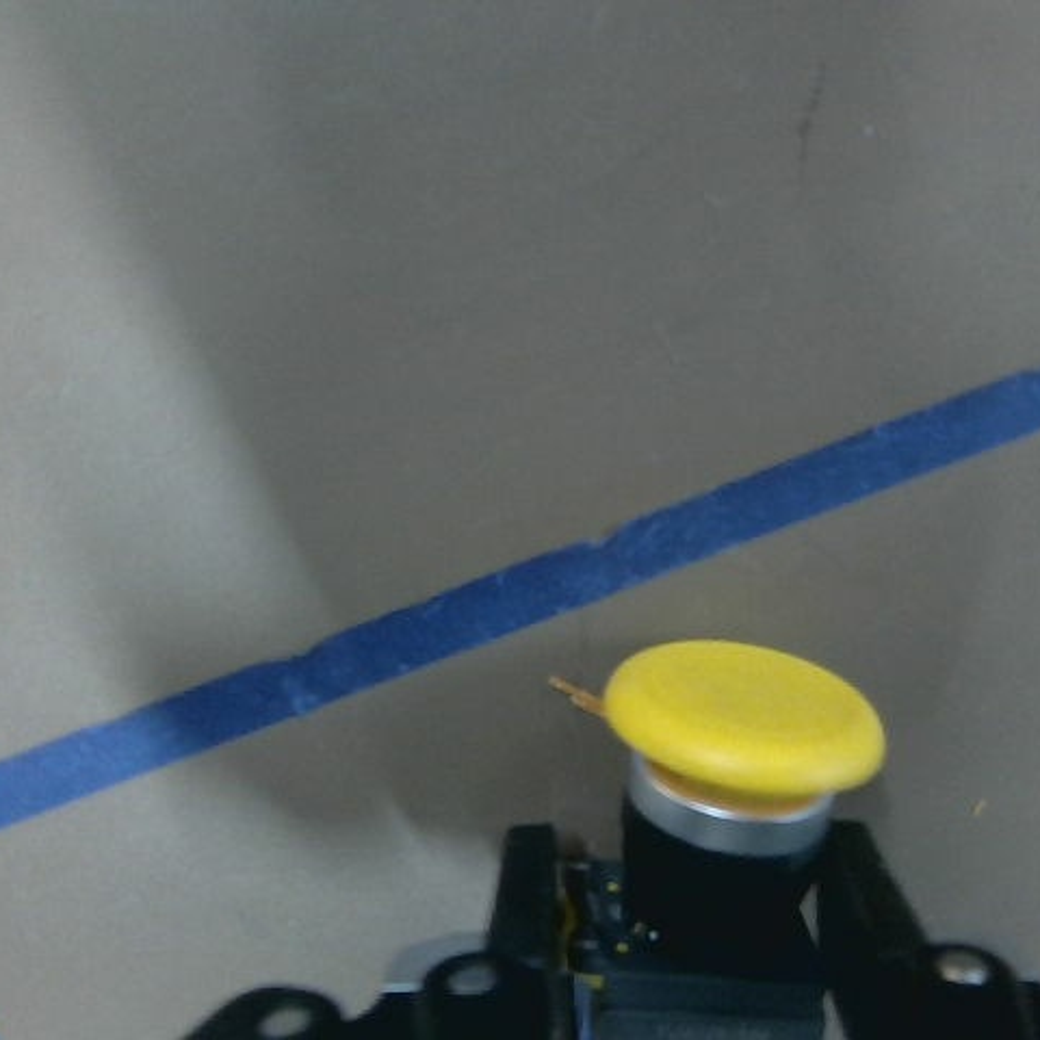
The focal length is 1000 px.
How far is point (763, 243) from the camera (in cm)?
15.8
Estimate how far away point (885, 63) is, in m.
0.154
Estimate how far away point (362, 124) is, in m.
0.151
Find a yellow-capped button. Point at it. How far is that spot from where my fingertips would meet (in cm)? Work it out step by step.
Where the fingertips would meet: at (683, 883), depth: about 16.0 cm
Yellow-capped button: at (746, 720), depth: about 14.0 cm
Ahead = object depth - fingertip depth = 14.0 - 16.0 = -2.0 cm
Right of the fingertips: about 0.7 cm
Down from the fingertips: about -3.0 cm
Straight-line distance = sqrt(ahead^2 + right^2 + down^2) = sqrt((-2.0)^2 + 0.7^2 + (-3.0)^2) = 3.7 cm
